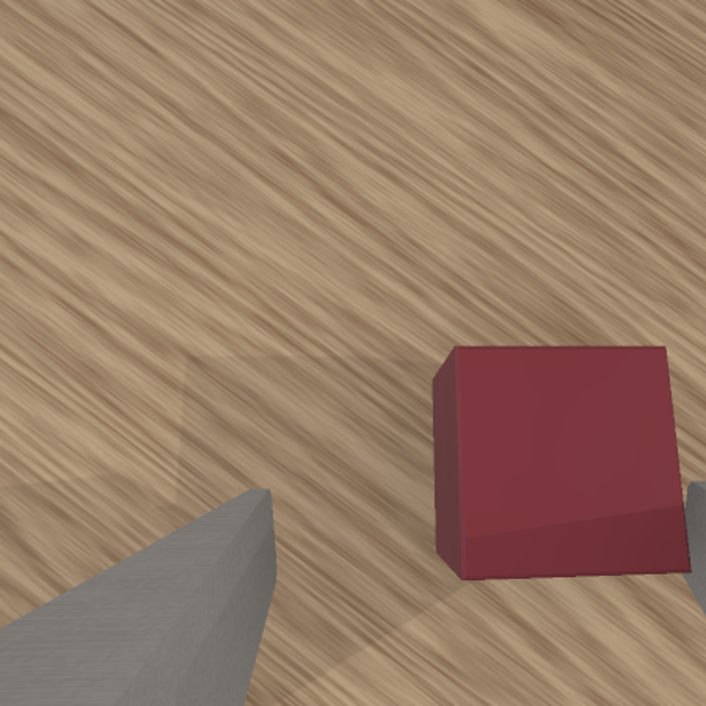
[request] What's the distance between the gripper's fingertips and the spot at pixel (447,57) in centimetres? Digits only.
[reply] 10.1
[request] alignment move for the cube in centimetres? Digits only. Count left and up as positive.
[reply] (-0.9, +1.5)
